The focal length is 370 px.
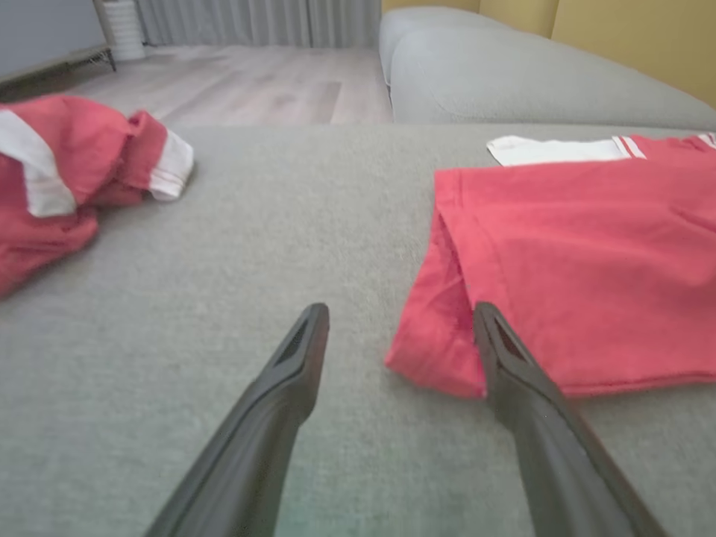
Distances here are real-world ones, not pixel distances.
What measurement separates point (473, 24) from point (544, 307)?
62.72 inches

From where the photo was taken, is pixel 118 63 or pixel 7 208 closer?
pixel 7 208

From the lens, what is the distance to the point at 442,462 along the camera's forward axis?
0.120 meters

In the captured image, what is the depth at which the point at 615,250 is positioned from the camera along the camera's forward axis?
0.493ft

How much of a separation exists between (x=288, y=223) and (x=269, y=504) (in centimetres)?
17.5

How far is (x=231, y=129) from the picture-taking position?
378 millimetres

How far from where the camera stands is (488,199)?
209mm

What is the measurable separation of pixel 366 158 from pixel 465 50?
0.772 m

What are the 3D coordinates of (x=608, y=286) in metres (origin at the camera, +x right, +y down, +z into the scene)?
(0.106, 0.008, 0.143)

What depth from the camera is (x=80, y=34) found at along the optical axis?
2.179 metres

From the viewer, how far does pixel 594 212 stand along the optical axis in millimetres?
170

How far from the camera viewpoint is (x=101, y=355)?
6.32 inches

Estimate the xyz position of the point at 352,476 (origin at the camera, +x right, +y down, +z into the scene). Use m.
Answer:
(-0.002, 0.070, 0.119)

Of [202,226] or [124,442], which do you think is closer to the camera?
[124,442]

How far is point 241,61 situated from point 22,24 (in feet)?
4.038

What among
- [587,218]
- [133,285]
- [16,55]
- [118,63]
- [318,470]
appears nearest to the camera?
[318,470]

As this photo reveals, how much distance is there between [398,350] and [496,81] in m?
0.649

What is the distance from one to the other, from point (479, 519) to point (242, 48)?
3.709 m

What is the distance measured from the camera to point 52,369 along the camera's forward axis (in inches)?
6.18

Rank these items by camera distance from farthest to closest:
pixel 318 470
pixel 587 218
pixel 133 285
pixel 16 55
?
1. pixel 16 55
2. pixel 133 285
3. pixel 587 218
4. pixel 318 470

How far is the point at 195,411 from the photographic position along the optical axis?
0.140 metres

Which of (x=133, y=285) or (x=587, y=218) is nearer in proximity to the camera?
(x=587, y=218)

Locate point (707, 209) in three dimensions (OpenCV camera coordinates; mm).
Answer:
(181, -31, 167)
